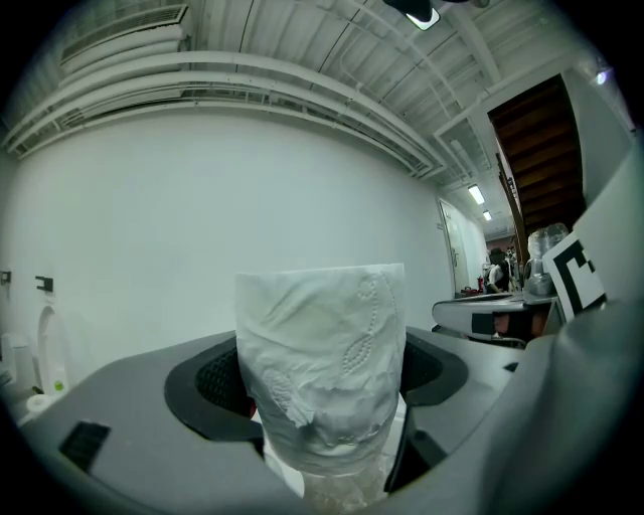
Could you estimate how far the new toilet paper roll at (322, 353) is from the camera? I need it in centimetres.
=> Approx. 6.5 centimetres
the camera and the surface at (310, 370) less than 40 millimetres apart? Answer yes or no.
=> No
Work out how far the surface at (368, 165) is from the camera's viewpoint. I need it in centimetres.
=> Approx. 164.3 centimetres
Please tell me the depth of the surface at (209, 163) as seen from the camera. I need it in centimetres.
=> Approx. 86.3 centimetres
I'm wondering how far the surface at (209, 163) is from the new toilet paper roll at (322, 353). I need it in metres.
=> Approx. 1.361 metres
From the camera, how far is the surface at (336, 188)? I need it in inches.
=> Approx. 52.1 inches
